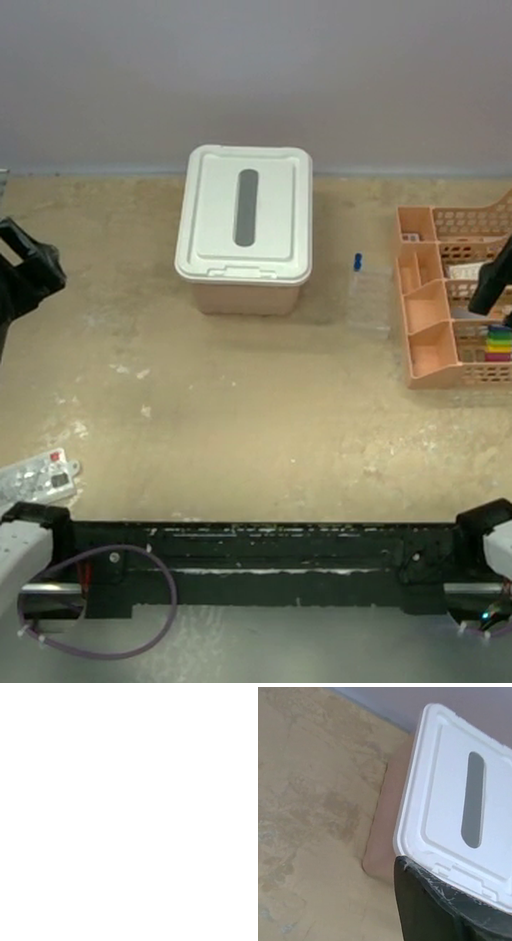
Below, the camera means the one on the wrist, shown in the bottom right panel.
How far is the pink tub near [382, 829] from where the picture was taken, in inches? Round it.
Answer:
20 in
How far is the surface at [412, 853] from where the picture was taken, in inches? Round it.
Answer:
16 in
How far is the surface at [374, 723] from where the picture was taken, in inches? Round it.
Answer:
26 in
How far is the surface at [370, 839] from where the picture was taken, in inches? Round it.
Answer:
22 in
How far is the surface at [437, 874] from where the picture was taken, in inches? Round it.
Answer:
16 in
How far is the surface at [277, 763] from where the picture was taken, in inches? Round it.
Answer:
20 in
